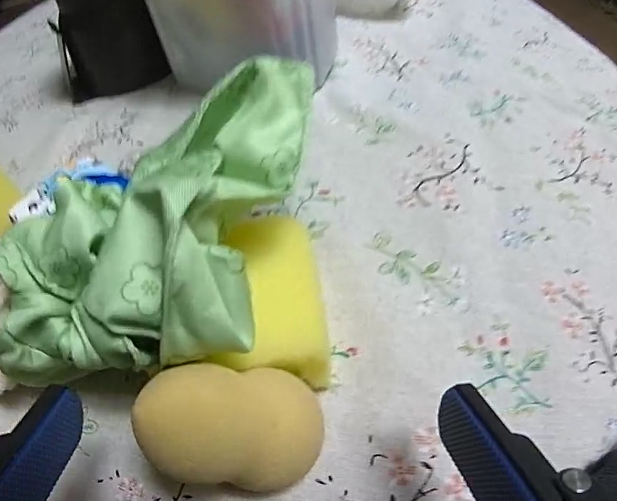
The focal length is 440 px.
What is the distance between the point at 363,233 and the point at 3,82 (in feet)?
1.151

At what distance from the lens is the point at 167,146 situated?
0.135 m

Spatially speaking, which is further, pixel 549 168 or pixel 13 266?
pixel 549 168

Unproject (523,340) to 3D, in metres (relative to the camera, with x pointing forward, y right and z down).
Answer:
(0.157, 0.087, 0.035)

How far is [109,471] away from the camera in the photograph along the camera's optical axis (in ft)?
0.424

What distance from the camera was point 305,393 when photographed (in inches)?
4.73

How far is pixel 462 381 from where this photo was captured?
14.9cm

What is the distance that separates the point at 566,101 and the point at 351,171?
6.85 inches

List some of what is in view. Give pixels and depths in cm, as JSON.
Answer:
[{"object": "tan peanut-shaped sponge", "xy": [230, 429], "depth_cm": 10.0}, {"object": "green cloth", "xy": [159, 255], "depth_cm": 10.4}]

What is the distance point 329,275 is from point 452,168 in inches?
3.54

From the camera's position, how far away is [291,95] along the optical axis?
145 millimetres

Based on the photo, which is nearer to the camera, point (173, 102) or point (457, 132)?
point (457, 132)

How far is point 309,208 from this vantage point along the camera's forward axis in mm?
198

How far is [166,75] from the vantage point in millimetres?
274

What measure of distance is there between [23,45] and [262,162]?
398mm

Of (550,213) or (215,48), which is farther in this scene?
(215,48)

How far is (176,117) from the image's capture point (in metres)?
0.245

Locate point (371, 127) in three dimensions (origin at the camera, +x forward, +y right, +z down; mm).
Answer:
(230, 35, -67)
